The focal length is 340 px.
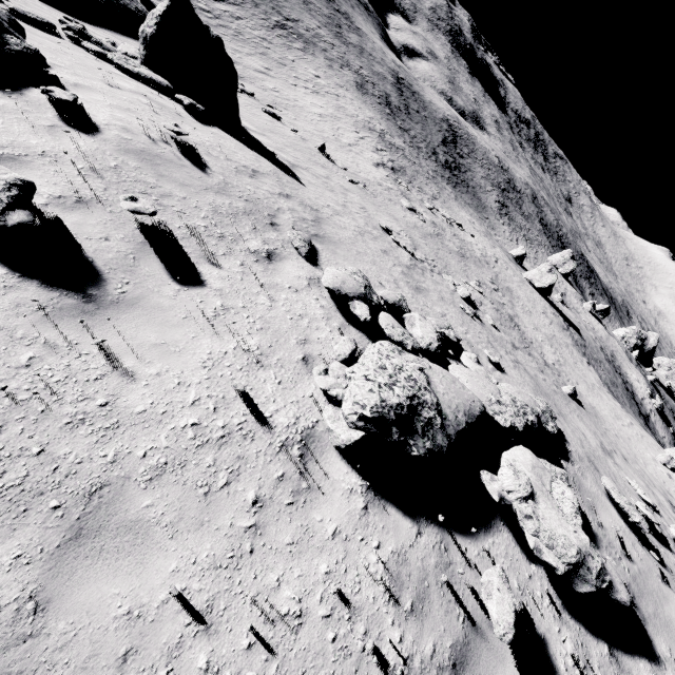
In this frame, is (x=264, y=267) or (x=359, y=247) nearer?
(x=264, y=267)

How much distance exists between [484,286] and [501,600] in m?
19.9

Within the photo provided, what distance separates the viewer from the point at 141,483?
331 cm

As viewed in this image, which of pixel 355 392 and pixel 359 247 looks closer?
pixel 355 392

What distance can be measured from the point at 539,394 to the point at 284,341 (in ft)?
29.1

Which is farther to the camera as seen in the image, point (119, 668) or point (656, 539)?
point (656, 539)

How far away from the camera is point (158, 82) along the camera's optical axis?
34.6 feet

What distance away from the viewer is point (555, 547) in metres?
4.52

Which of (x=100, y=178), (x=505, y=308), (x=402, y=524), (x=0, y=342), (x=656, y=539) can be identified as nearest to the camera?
(x=0, y=342)

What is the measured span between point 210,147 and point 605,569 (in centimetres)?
1180

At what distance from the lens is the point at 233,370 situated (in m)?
4.49

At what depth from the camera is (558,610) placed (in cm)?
479

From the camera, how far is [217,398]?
161 inches

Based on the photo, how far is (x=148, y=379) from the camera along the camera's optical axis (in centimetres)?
391

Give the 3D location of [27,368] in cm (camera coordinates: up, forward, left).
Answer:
(-32, 345, 317)

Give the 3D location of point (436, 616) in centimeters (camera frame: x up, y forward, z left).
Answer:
(-317, 383, -112)

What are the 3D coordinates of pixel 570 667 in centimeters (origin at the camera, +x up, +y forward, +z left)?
(-420, 430, -296)

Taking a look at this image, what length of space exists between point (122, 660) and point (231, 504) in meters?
1.33

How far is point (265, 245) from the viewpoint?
7.18 meters

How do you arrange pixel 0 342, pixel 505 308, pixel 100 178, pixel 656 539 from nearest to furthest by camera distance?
pixel 0 342
pixel 100 178
pixel 656 539
pixel 505 308

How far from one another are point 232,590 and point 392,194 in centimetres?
2547

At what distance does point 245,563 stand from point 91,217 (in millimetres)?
5144

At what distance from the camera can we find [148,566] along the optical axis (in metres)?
3.03
